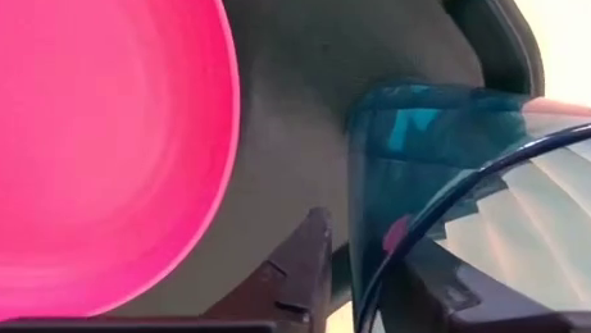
[request] closer to camera: point (222, 63) or point (321, 229)? Reply in plain English.
[reply] Point (321, 229) is nearer.
[request] If you stretched a string from point (13, 305) straight to point (314, 97), how long would it be? Roughly is fine. Reply in plain English.
[reply] About 21 centimetres, straight-line.
[request] At what distance from the camera does point (255, 94) appear? Roughly is fine. Reply in plain English.
[reply] Close to 23 centimetres.
[request] Is point (327, 149) further away from the camera than point (395, 274)? Yes or no?
[reply] yes
